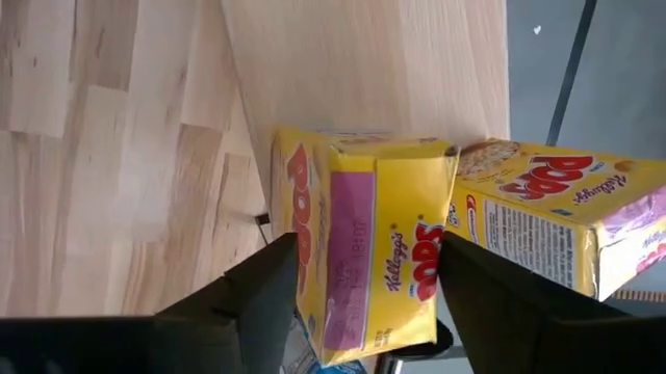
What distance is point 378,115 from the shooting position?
0.737 feet

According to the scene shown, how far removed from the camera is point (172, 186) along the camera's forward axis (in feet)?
1.062

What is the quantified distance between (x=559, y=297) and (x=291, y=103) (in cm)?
17.1

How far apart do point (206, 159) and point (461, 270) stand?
11.66 inches

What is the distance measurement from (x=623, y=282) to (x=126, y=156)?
36.1cm

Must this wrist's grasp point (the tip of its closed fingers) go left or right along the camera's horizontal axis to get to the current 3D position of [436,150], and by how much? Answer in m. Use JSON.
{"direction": "right", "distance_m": 0.018}

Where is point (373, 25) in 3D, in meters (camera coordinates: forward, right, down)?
(0.211, 0.021, -0.102)

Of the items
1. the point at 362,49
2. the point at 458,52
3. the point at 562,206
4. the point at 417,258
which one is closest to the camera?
the point at 417,258

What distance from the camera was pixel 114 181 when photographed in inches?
12.02

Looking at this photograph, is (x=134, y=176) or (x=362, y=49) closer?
(x=362, y=49)

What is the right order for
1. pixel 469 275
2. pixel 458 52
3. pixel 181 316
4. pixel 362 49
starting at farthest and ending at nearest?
1. pixel 458 52
2. pixel 362 49
3. pixel 469 275
4. pixel 181 316

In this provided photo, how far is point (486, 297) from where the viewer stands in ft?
0.248

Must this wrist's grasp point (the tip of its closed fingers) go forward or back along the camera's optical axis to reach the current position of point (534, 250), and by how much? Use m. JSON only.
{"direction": "forward", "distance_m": 0.052}

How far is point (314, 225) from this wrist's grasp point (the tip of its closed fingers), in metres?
0.020

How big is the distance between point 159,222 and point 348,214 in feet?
0.954

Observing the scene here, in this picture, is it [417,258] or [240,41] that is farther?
[240,41]

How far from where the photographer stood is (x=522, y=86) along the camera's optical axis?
155.1 cm

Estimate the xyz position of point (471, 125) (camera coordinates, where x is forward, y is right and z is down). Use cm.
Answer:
(25.3, 9.9, -4.7)

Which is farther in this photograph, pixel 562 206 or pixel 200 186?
pixel 200 186

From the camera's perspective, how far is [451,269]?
93mm

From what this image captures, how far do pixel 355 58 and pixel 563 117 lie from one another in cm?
187.0

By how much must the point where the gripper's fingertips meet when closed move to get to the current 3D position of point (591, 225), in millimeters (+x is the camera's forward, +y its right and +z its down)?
(28, 92, -3)

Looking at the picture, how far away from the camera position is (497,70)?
0.252 meters

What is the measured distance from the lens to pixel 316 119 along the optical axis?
0.210m

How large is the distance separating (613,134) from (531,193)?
2220mm

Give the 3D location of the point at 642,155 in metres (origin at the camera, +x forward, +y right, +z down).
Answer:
(1.989, 1.799, -0.194)

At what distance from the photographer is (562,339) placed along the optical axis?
0.178ft
